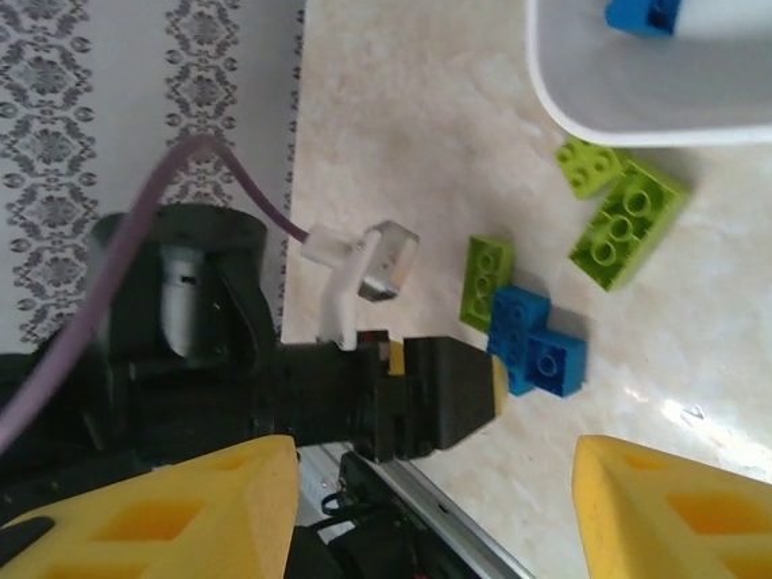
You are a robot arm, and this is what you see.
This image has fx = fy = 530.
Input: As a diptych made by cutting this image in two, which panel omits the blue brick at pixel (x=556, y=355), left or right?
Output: left
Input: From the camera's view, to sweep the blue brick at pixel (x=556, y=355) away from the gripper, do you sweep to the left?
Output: no
